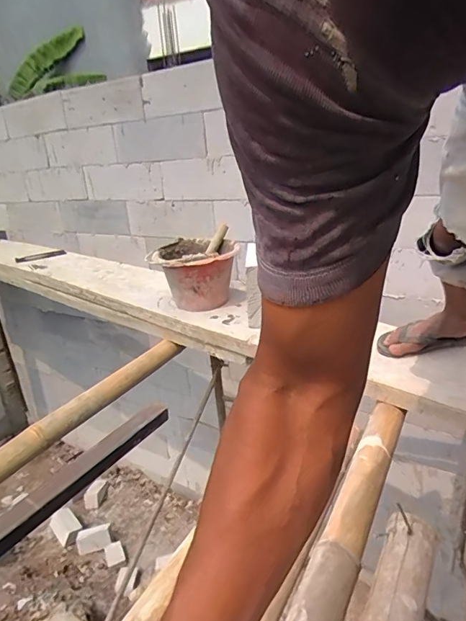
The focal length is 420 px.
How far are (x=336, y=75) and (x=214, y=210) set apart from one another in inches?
81.24

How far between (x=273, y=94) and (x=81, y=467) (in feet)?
3.36

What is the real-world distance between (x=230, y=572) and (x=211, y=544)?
0.02 m

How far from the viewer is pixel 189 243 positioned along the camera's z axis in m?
1.61

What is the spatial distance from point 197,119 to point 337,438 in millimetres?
2073

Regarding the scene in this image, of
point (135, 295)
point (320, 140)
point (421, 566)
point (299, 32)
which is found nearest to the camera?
point (299, 32)

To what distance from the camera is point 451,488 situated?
2140mm

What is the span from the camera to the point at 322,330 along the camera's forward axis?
254 millimetres

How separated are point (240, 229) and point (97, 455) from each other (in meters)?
1.30

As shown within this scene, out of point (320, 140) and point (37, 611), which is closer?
point (320, 140)

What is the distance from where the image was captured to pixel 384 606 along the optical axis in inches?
22.94

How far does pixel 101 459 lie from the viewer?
1050 millimetres

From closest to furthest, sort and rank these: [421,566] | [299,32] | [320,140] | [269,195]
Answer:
[299,32] < [320,140] < [269,195] < [421,566]

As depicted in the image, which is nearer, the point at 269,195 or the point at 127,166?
the point at 269,195

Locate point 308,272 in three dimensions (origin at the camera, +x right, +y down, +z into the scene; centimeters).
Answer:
(4.1, -2.1, 23.1)

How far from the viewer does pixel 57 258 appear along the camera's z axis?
2.32m

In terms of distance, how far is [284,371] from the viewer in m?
0.28

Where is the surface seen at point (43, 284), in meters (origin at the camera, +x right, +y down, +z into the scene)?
(-0.945, -0.128, 2.083)

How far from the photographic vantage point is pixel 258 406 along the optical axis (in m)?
0.29

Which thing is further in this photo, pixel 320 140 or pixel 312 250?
pixel 312 250

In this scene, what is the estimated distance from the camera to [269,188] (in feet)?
0.72

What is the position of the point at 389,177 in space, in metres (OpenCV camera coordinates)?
(0.077, -0.066, 0.207)

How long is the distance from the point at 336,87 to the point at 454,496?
7.936ft
